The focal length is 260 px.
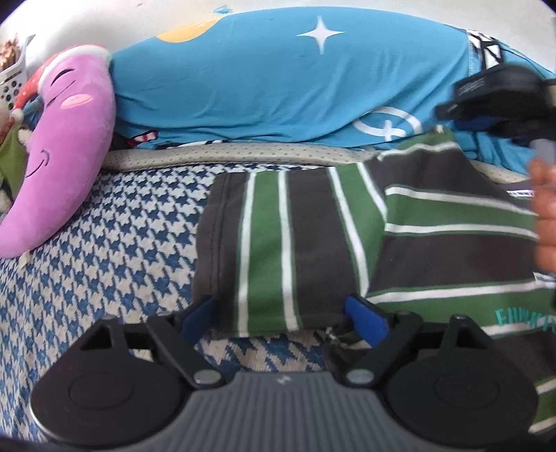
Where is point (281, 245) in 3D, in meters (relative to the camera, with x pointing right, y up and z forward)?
(-0.001, -0.005, 0.185)

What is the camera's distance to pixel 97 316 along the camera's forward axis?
0.163 m

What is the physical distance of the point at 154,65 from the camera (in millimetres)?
263

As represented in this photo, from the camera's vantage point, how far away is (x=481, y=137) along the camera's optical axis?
0.711 feet

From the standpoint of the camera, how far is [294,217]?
0.203 metres

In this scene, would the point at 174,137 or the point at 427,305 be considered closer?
the point at 427,305

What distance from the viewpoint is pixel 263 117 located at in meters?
0.282

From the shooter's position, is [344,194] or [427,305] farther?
[344,194]

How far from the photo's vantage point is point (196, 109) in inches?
11.46

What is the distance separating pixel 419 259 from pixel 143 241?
22.7 centimetres

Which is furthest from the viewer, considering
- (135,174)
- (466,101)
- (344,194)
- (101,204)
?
(135,174)

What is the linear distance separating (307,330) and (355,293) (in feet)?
0.120

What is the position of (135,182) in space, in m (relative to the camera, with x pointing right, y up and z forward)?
(-0.181, 0.070, 0.274)

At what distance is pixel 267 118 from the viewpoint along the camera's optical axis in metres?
0.281

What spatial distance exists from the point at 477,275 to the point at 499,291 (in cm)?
2.3

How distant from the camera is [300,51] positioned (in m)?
0.229

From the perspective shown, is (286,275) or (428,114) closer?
(286,275)

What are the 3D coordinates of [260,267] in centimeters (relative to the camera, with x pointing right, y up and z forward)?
(-1.5, -1.9, 17.3)

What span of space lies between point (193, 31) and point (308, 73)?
17.0 centimetres

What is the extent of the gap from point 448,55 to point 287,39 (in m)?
0.182

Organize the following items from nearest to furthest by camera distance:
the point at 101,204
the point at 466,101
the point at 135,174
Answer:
the point at 466,101
the point at 101,204
the point at 135,174

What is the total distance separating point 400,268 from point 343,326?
5.9 centimetres

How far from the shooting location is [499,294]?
0.446ft
